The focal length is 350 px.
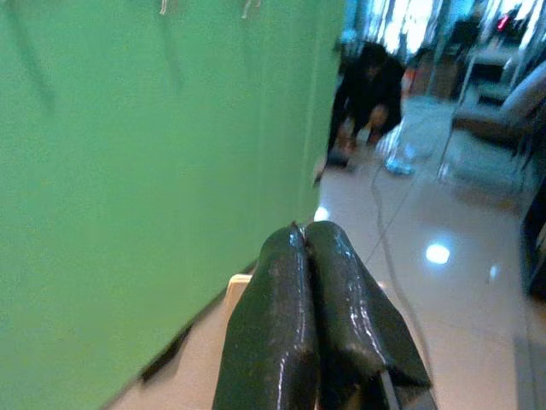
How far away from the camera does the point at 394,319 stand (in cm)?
6.4

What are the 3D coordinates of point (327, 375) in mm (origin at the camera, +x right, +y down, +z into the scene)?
(9, 29, 60)

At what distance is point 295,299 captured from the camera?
62 millimetres

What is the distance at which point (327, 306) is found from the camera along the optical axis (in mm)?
64

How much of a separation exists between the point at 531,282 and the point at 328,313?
139.7cm

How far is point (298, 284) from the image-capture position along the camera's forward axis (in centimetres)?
6.6

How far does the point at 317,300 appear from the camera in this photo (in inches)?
2.62

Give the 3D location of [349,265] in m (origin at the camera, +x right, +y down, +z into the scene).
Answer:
(0.015, 0.011, 0.071)

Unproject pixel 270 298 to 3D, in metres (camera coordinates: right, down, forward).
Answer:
(-0.001, 0.016, 0.063)

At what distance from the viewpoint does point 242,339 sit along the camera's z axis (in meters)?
0.06

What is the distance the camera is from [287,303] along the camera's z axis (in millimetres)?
61

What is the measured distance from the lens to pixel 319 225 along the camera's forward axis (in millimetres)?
89

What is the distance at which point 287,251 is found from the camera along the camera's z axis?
74mm
